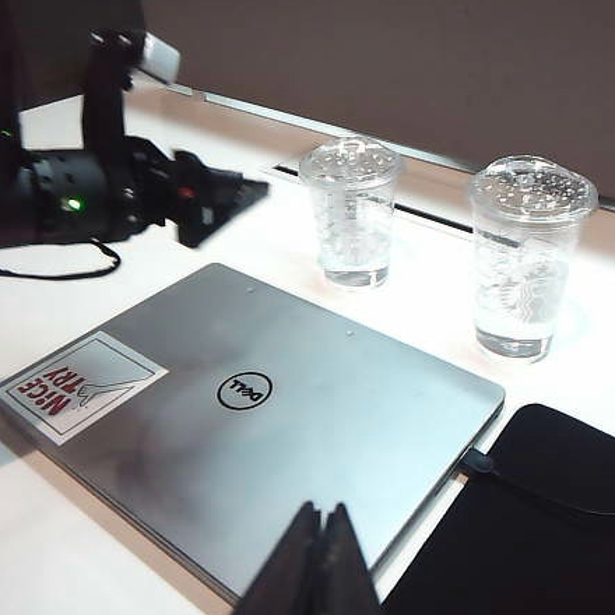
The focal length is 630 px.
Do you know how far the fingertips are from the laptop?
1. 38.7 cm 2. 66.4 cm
1. 38.7 cm

